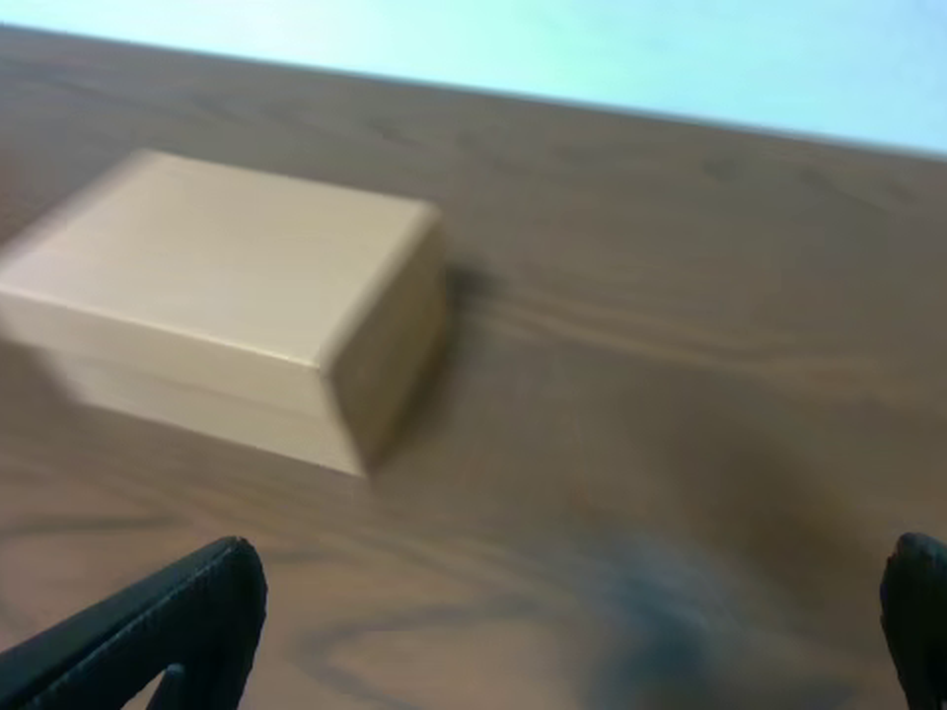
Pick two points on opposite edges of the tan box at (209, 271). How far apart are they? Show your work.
Actual size ≈ 15.7 cm
Opposite edges: (170, 423), (237, 169)
Size in the image = √((237 − 170)² + (423 − 169)²) = 263 px
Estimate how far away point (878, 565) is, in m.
0.34
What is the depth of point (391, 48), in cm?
70.4
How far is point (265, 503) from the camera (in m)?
0.35
